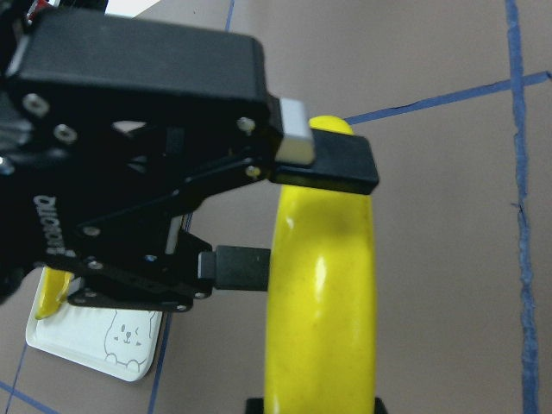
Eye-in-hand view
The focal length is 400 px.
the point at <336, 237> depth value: 5.3 in
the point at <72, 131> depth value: 3.8 in
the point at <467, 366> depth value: 11.7 in
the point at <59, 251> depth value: 5.6 in
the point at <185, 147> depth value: 4.6 in
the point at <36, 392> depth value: 25.8 in
